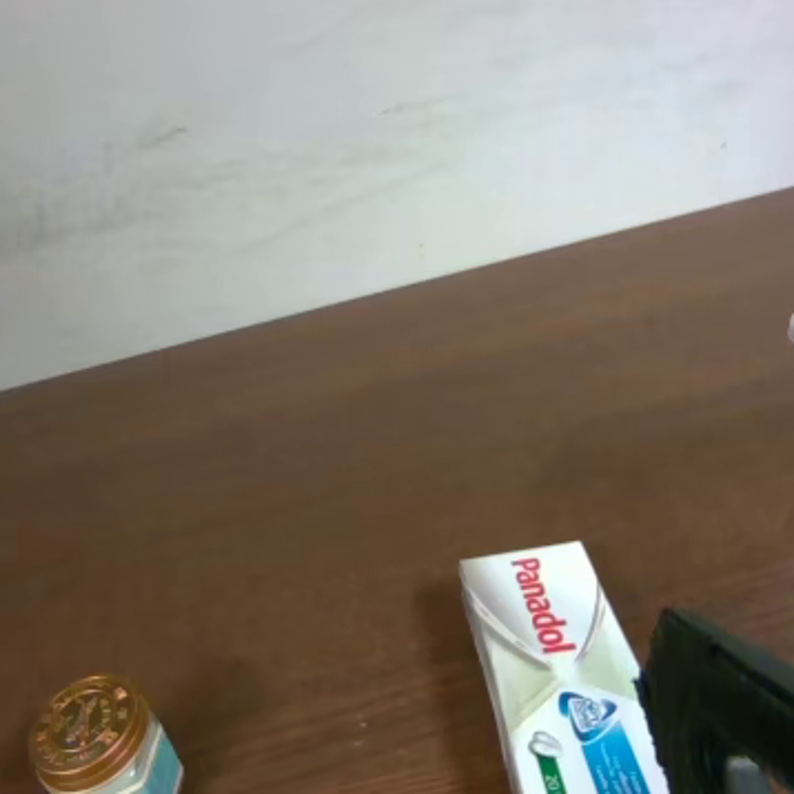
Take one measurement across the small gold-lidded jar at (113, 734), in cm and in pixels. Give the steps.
Physical span ≈ 4.4 cm
Edges: (32, 734), (163, 734)
Apparent span = 163 − 32 = 131 px
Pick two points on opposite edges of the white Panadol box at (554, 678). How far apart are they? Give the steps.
Physical span ≈ 5.0 cm
Edges: (491, 695), (635, 658)
Apparent span = √((635 − 491)² + (695 − 658)²) = 149 px
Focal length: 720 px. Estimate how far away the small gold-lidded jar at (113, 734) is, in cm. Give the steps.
Distance = focal length × physical span ÷ apparent span = 720 × 4.4 ÷ 131 = 24.2 cm
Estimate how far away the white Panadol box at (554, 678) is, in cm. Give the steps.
Distance = focal length × physical span ÷ apparent span = 720 × 5.0 ÷ 149 = 24.2 cm
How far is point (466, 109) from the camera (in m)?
0.570
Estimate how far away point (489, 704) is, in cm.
27.3
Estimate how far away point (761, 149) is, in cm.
60.5
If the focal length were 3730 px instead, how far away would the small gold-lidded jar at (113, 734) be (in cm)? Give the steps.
Distance = focal length × physical span ÷ apparent span = 3730 × 4.4 ÷ 131 = 125.3 cm
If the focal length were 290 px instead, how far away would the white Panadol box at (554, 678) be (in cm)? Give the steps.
Distance = focal length × physical span ÷ apparent span = 290 × 5.0 ÷ 149 = 9.7 cm
